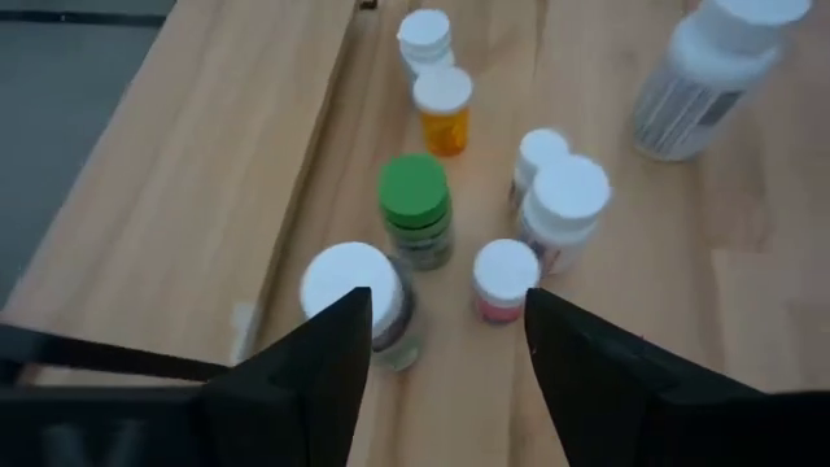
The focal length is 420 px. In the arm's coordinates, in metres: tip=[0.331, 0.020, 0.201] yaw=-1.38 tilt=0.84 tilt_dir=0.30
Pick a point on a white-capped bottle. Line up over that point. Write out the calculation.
White-capped bottle: pixel (340, 273)
Spot straight below the gripper: (470, 403)
Gap right in the image ≈ -0.062 m
Gap up in the image ≈ 0.051 m
Image right, in the arm's axes = (cos(yaw), sin(yaw)) = (cos(-1.38), sin(-1.38)) = (0.190, -0.982)
Image up, in the arm's axes = (-sin(yaw), cos(yaw)) = (0.982, 0.190)
Move = gap right × image right + gap up × image up = -0.062 × (0.190, -0.982) + 0.051 × (0.982, 0.190) = (0.038, 0.071) m
Target = tip + move = (0.331, 0.020) + (0.038, 0.071) = (0.369, 0.091) m
Distance to move = √(0.038² + 0.071²) = 0.081 m
Already lined up (within 0.02 m)? 0.081 ≥ 0.02, so no
